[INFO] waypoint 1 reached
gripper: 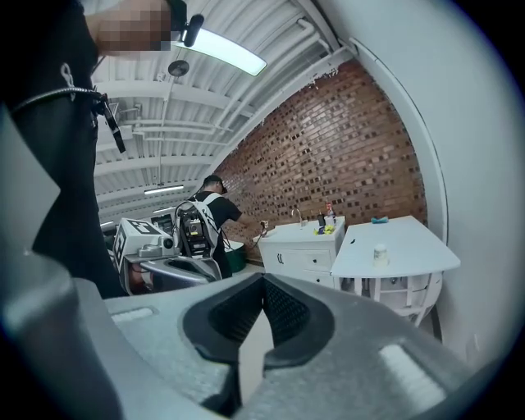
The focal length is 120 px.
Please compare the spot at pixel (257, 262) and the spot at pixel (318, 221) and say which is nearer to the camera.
spot at pixel (318, 221)
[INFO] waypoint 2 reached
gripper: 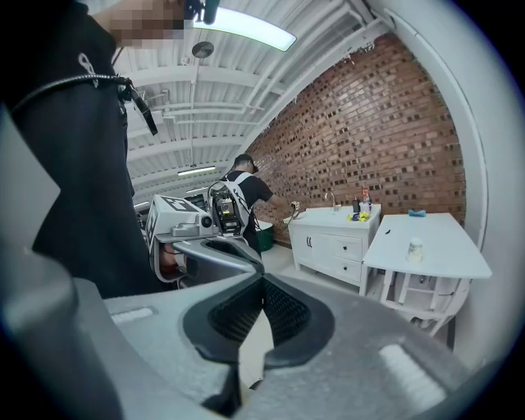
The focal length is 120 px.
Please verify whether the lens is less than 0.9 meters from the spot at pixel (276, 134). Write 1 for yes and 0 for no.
0
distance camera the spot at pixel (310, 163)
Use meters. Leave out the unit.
1.56
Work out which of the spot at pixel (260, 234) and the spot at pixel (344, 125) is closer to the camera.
spot at pixel (344, 125)
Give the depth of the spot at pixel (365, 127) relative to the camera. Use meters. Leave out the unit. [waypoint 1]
0.87
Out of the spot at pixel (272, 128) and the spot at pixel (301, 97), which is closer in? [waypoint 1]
spot at pixel (301, 97)
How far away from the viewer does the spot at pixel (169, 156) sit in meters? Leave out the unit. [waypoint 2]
2.60
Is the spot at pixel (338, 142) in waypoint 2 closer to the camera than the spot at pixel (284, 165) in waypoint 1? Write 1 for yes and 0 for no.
1
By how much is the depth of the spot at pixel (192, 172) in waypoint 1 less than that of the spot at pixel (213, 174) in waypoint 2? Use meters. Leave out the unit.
0.86
